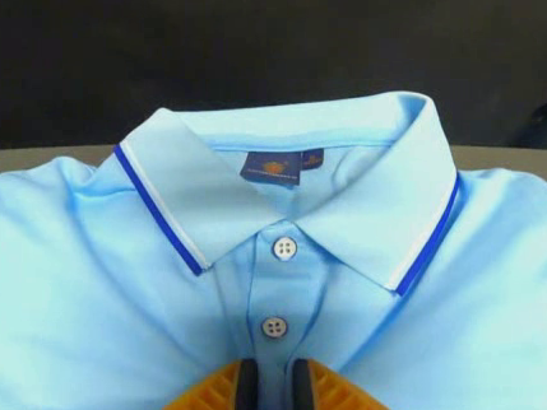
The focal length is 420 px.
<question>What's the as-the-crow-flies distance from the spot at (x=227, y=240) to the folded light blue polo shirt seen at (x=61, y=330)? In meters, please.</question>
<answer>roughly 0.085m</answer>
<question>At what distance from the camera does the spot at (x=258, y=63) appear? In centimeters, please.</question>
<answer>roughly 59.2cm</answer>
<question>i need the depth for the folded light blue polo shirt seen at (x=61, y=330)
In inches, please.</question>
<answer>roughly 5.9in</answer>
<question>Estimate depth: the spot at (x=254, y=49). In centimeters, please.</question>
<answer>roughly 57.4cm</answer>
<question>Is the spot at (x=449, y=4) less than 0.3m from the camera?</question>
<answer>no</answer>
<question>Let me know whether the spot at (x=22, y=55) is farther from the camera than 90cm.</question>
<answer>no</answer>
